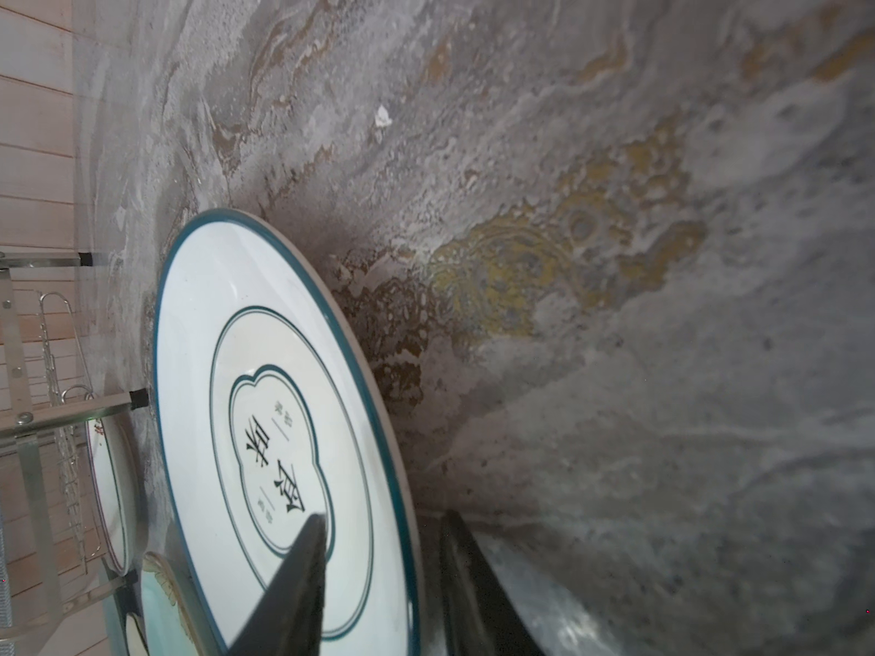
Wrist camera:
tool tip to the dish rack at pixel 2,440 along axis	0.148 metres
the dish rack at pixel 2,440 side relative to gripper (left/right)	left
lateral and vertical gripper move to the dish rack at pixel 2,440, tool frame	0.292 metres to the left and 0.110 metres down
